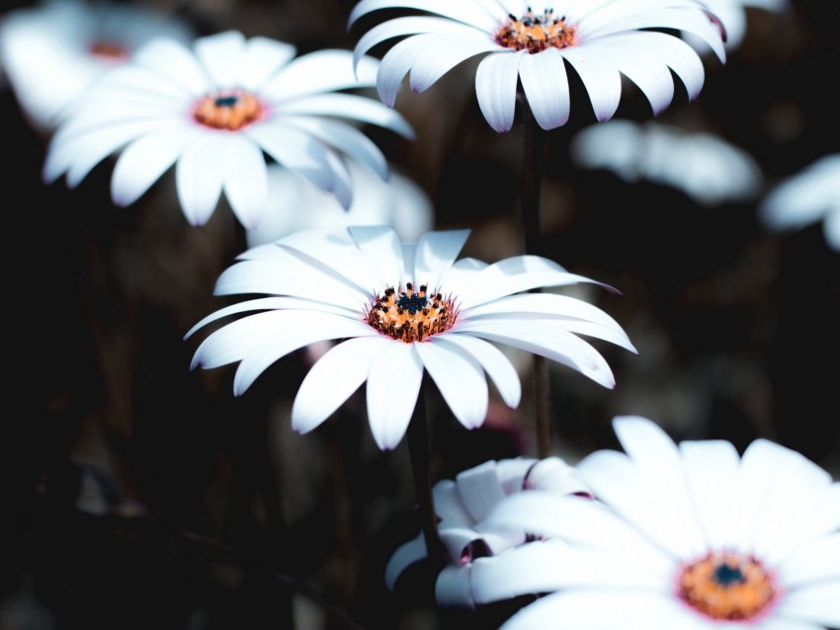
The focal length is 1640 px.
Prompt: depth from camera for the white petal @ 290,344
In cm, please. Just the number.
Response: 23.4

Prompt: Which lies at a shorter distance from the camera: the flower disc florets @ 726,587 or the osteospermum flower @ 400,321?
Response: flower disc florets

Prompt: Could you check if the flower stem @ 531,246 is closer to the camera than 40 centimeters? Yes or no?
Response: yes

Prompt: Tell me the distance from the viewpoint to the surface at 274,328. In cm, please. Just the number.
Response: 24.1

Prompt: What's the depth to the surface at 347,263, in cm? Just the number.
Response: 27.0

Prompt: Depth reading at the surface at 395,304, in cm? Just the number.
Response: 26.0

